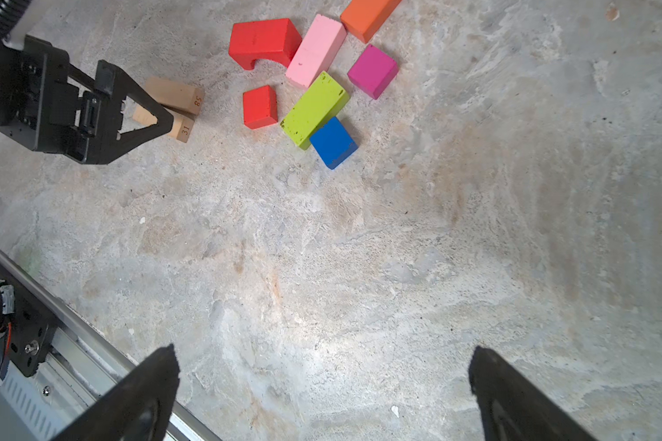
<question>After a left-right flip of the image, is the red block @ (261,39) to the left or right of the magenta cube @ (374,69)?</question>
<answer>Right.</answer>
<question>Which way do you tap the magenta cube @ (374,69), right or left in this view, to open the gap between it and the red block @ (261,39)?</question>
<answer>Right.</answer>
<question>If your eyes travel down the frame, which of the red block @ (261,39) or the blue cube @ (332,142) is the final one they meet?</question>
<answer>The blue cube.</answer>
